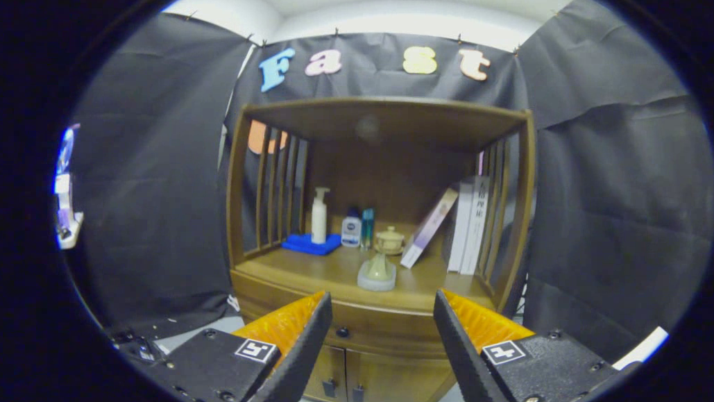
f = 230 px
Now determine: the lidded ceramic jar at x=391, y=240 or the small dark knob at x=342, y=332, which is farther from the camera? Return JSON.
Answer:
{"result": "lidded ceramic jar"}
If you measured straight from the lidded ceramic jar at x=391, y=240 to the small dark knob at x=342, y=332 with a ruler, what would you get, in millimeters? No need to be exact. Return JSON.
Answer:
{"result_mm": 327}
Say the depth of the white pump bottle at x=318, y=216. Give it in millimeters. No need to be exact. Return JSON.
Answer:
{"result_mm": 662}
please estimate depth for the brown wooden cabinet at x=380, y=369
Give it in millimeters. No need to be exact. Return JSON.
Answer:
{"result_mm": 334}
